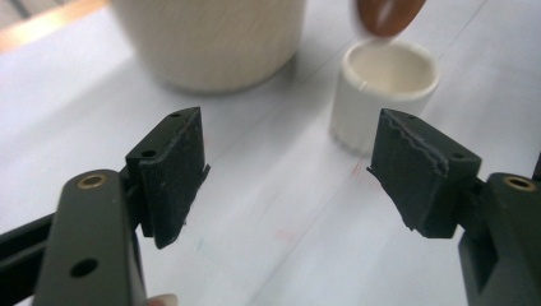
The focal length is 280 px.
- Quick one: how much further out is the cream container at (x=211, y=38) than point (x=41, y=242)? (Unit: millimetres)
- About 134 millimetres.
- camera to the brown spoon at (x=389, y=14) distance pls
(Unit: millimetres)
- About 182 millimetres.
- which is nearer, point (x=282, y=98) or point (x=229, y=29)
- Point (x=229, y=29).
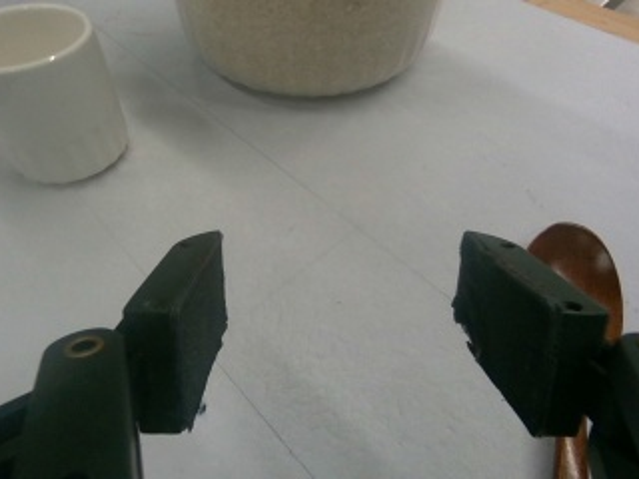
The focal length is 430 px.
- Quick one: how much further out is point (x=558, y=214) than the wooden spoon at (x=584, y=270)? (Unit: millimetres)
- About 44 millimetres.
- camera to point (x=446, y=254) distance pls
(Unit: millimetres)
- About 208 millimetres.
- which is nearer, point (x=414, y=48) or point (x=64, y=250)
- Point (x=64, y=250).
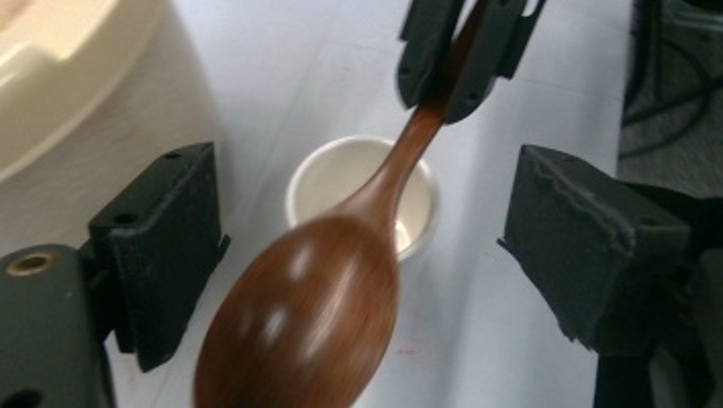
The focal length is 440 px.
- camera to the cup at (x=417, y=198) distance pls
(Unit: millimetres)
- About 194 millimetres.
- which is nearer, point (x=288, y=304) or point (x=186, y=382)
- Point (x=288, y=304).
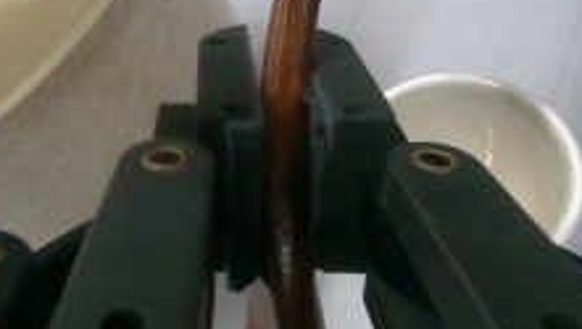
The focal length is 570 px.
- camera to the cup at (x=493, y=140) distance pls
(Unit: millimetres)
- About 174 millimetres.
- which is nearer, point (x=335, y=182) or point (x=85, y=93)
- Point (x=335, y=182).
